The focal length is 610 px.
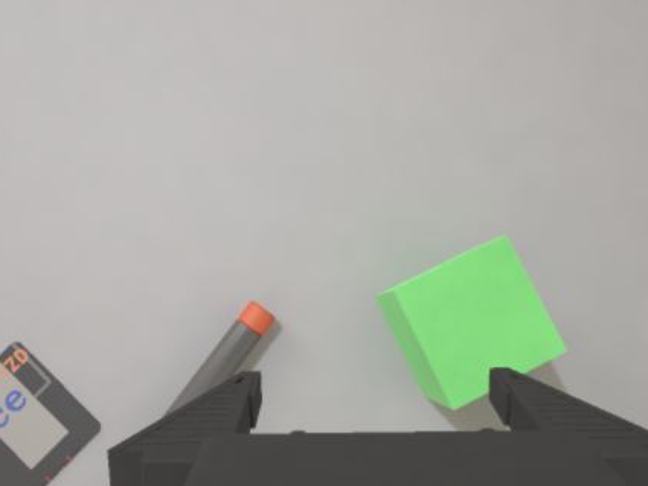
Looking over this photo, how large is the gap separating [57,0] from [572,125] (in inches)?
9.93

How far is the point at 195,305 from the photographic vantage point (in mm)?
269

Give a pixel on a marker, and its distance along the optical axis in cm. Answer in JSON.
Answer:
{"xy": [223, 358], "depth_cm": 25.4}

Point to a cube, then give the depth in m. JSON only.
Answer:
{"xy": [470, 323], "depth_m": 0.227}

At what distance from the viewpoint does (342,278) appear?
10.83 inches

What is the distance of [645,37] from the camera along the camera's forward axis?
30.1cm

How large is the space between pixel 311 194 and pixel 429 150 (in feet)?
0.195

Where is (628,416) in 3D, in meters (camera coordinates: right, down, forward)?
(0.137, 0.078, 0.274)

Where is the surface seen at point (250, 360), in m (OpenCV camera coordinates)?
(-0.032, 0.052, 0.268)

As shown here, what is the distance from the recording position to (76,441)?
0.258m

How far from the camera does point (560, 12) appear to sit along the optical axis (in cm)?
30.0

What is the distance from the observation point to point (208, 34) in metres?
0.287

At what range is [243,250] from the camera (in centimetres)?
27.4

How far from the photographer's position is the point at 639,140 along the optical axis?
0.961ft
